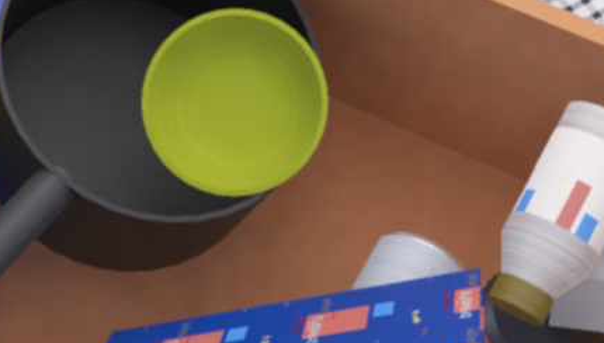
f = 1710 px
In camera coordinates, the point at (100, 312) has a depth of 38 in.
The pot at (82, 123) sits 37 in from the camera.
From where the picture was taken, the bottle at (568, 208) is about 32 in away.
